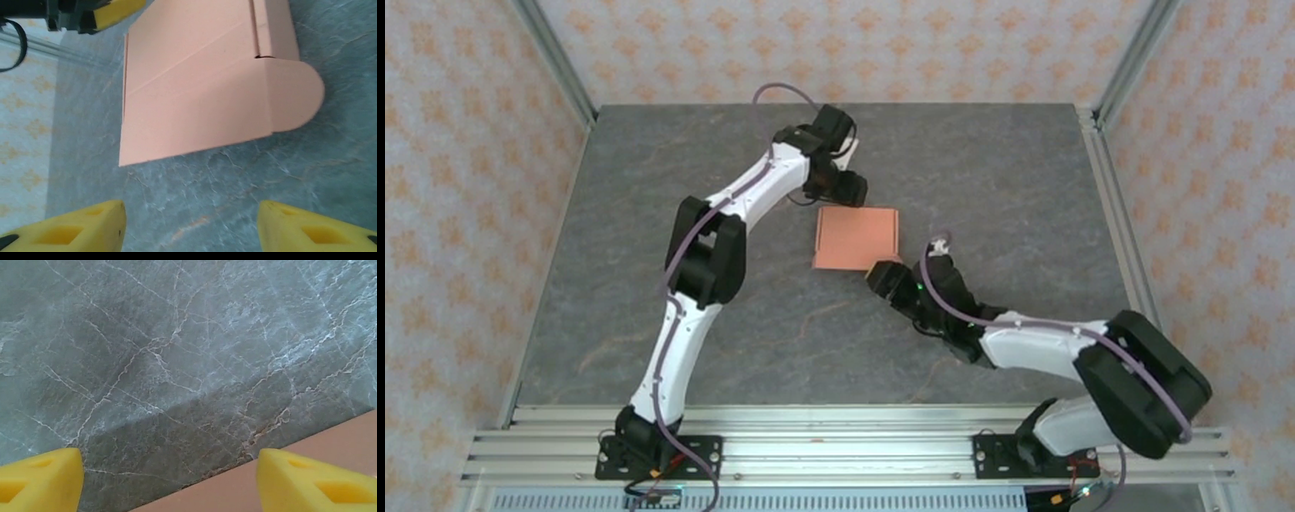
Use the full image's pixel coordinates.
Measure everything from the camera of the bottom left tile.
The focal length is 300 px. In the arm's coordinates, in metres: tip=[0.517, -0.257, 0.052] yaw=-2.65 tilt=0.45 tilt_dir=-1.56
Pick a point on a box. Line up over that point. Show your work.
Box: at (355, 443)
Going straight down, the gripper lands at: (153, 431)
Error right in the image ≈ 0.081 m
Error up in the image ≈ -0.006 m
Image right, in the arm's axes = (cos(yaw), sin(yaw)) = (cos(-2.65), sin(-2.65)) = (-0.882, -0.472)
Image up, in the arm's axes = (-sin(yaw), cos(yaw)) = (0.472, -0.882)
Move = error right × image right + error up × image up = 0.081 × (-0.882, -0.472) + (-0.006) × (0.472, -0.882) = (-0.074, -0.033) m
New position = tip + move = (0.517, -0.257) + (-0.074, -0.033) = (0.443, -0.290) m
Length of the move = √((-0.074)² + (-0.033)²) = 0.081 m
Already lined up (within 0.02 m)? 0.081 ≥ 0.02, so no
